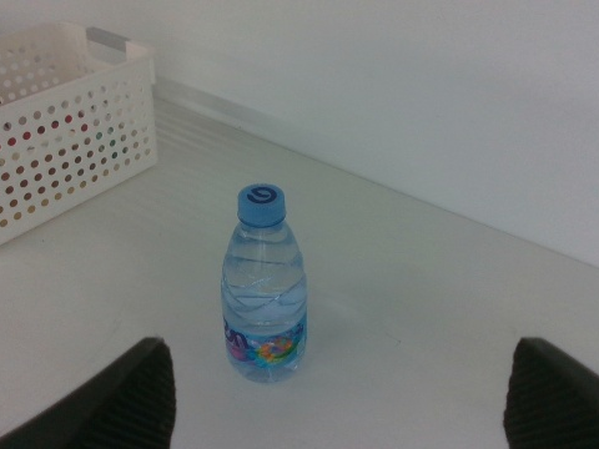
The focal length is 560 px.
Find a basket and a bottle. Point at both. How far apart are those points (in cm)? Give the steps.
Basket: at (35, 132), depth ~ 55.0 cm
Bottle: at (262, 284), depth ~ 38.5 cm
Gap across the image ~ 26.8 cm
Depth gap = 55.0 - 38.5 = 16.5 cm
Distance = sqrt(gap across the image**2 + depth gap**2) = sqrt(26.8**2 + 16.5**2) = 31.5 cm
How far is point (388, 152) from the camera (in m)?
0.664
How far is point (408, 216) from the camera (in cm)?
64.0
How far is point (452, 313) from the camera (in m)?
0.517
